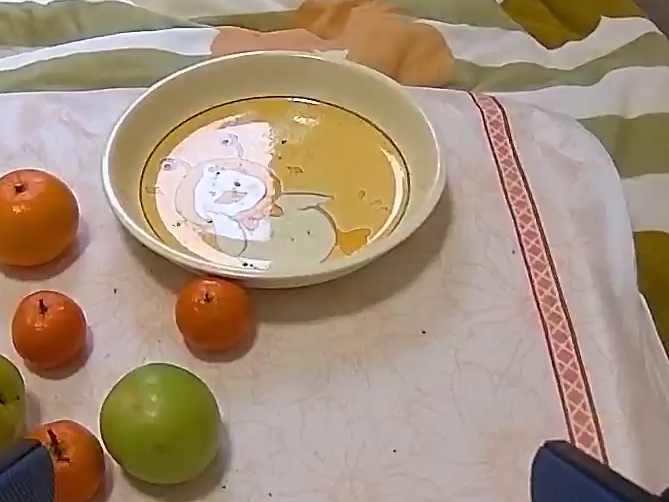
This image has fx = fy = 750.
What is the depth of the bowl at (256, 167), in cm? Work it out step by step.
Real size ≈ 19.4 cm
Opposite edges: (104, 169), (443, 169)
Size in the image = 443 − 104 = 339 px
Distance = focal length × real size ÷ size in the image = 750 × 19.4 ÷ 339 = 42.9 cm
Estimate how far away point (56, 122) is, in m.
0.493
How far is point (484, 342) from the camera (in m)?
0.375
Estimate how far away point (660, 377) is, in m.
0.309
